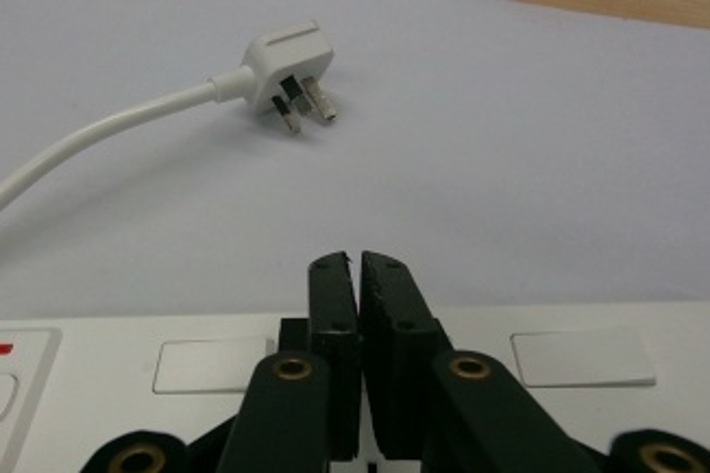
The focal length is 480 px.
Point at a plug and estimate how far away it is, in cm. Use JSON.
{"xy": [288, 55], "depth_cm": 18.5}
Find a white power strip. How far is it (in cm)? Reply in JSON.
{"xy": [46, 386], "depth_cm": 11.8}
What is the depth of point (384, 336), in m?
0.08
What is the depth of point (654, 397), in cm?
10.4
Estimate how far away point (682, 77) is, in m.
0.21
